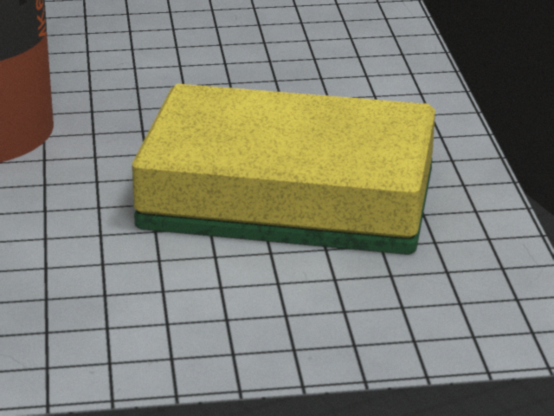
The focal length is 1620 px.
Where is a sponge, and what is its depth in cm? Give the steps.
Pixel: (286, 168)
Endpoints: (137, 153), (428, 180)
Apparent size = √((428 − 137)² + (180 − 153)²) = 292 px
Real size ≈ 9.9 cm
Depth = focal length × real size ÷ apparent size = 1620 × 9.9 ÷ 292 = 54.9 cm
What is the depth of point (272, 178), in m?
0.529
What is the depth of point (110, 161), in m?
0.591
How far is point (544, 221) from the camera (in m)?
0.556
